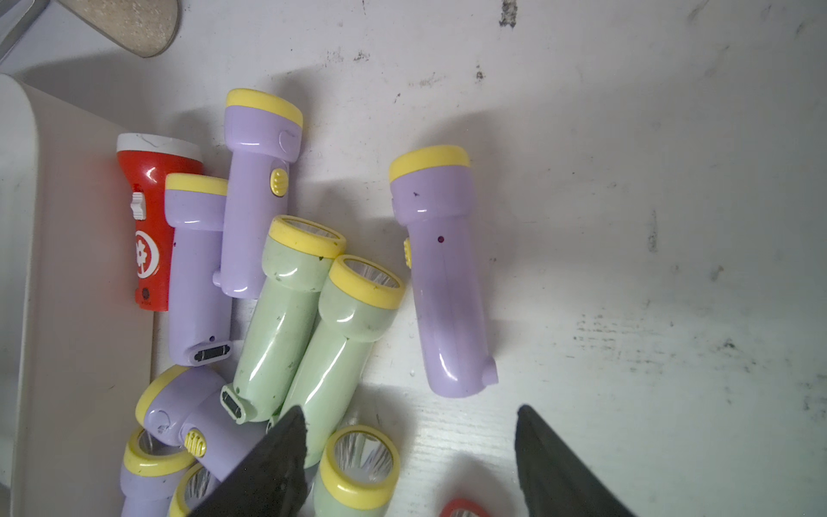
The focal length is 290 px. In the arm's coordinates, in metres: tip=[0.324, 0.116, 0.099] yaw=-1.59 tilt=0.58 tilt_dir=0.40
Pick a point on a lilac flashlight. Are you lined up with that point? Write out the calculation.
Lilac flashlight: pixel (432, 182)
Where the gripper would land: (440, 370)
Gap right in the picture ≈ -0.003 m
Gap up in the picture ≈ 0.088 m
Picture right, in the arm's axes = (cos(yaw), sin(yaw)) = (cos(-1.59), sin(-1.59)) = (-0.019, -1.000)
Picture up, in the arm's axes = (-sin(yaw), cos(yaw)) = (1.000, -0.019)
Move = gap right × picture right + gap up × picture up = -0.003 × (-0.019, -1.000) + 0.088 × (1.000, -0.019) = (0.088, 0.001) m
Target = tip + move = (0.324, 0.116) + (0.088, 0.001) = (0.412, 0.117) m
Length of the move = √(0.088² + 0.001²) = 0.088 m
Lined up (within 0.02 m)? 0.088 ≥ 0.02, so no
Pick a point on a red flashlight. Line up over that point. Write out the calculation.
Red flashlight: pixel (153, 157)
Where the gripper would land: (440, 370)
Gap right in the picture ≈ -0.193 m
Gap up in the picture ≈ 0.117 m
Picture right, in the arm's axes = (cos(yaw), sin(yaw)) = (cos(-1.59), sin(-1.59)) = (-0.019, -1.000)
Picture up, in the arm's axes = (-sin(yaw), cos(yaw)) = (1.000, -0.019)
Move = gap right × picture right + gap up × picture up = -0.193 × (-0.019, -1.000) + 0.117 × (1.000, -0.019) = (0.121, 0.191) m
Target = tip + move = (0.324, 0.116) + (0.121, 0.191) = (0.445, 0.307) m
Length of the move = √(0.121² + 0.191²) = 0.226 m
Already lined up (within 0.02 m)? 0.226 ≥ 0.02, so no
